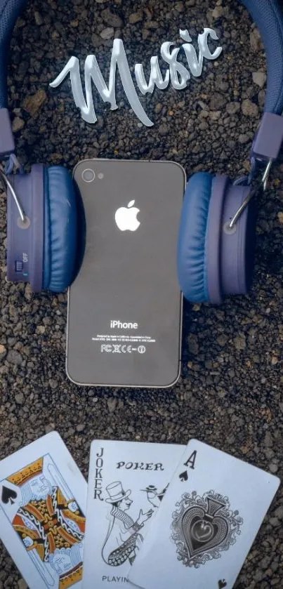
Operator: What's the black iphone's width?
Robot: 5.1 centimetres
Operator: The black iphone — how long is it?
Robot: 11.9 centimetres
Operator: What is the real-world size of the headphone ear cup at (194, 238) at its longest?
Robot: 6.2 centimetres
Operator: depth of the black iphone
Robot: 54.1 centimetres
